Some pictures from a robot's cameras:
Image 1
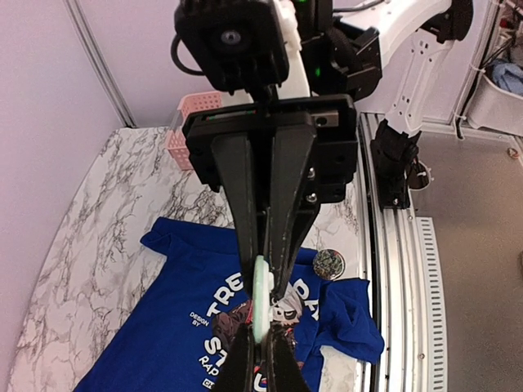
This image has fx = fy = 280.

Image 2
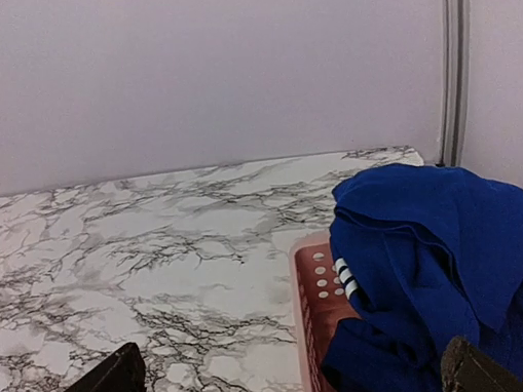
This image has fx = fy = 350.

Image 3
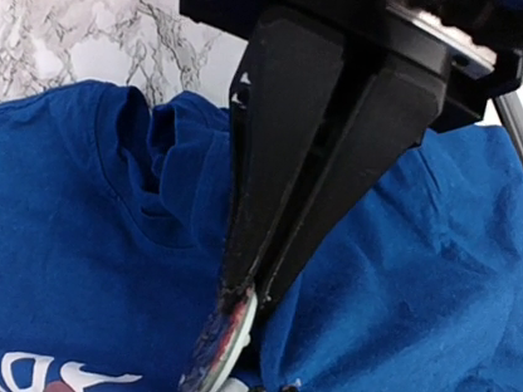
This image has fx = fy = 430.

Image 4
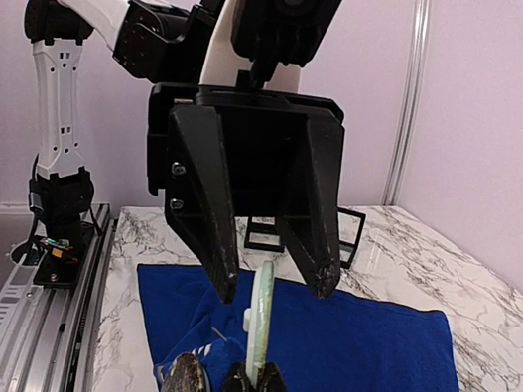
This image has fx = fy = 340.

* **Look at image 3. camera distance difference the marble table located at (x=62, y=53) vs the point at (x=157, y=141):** 3.9 centimeters.
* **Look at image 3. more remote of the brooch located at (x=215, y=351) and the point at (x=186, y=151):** The point at (x=186, y=151).
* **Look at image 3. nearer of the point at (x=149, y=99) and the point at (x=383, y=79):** The point at (x=383, y=79).
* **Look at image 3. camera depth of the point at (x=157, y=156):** 21.4 centimeters.
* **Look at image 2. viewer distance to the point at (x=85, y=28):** 46.4 centimeters.
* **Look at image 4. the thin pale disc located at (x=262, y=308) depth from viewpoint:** 9.1 centimeters.
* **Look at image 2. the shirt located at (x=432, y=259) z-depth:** 19.4 centimeters.
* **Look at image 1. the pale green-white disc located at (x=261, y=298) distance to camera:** 9.3 centimeters.
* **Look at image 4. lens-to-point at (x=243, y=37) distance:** 12.0 centimeters.
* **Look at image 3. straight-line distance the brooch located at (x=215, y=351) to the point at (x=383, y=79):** 7.8 centimeters.
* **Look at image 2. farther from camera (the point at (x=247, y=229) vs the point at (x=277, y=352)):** The point at (x=247, y=229).
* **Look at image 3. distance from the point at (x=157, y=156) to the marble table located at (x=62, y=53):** 11.9 centimeters.
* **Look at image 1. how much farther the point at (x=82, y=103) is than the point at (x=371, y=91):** 41.0 centimeters.
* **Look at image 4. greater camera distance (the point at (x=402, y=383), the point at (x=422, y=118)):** The point at (x=422, y=118).
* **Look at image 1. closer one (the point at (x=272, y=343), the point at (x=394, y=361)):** The point at (x=272, y=343).
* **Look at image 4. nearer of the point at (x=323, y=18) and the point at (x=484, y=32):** The point at (x=323, y=18).
